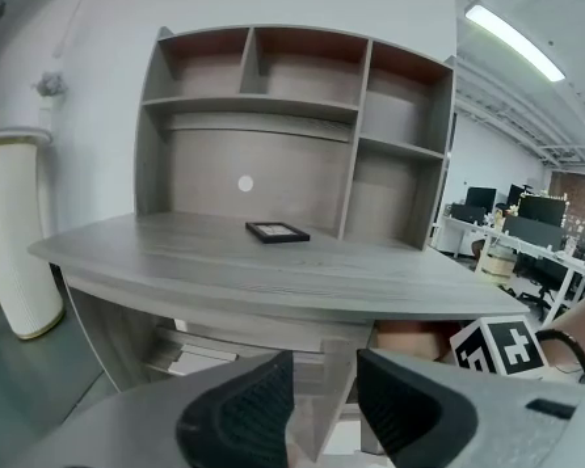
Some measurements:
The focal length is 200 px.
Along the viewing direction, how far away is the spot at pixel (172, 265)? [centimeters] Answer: The depth is 27.9 centimeters.
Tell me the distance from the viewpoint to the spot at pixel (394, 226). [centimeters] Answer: It's roughly 62.3 centimeters from the lens.
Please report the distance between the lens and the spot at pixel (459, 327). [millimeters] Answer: Close to 253 millimeters.
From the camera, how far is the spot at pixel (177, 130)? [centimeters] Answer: I'd estimate 61.3 centimeters.
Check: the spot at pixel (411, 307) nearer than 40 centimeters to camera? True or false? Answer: true
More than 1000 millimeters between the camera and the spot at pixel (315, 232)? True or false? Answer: false
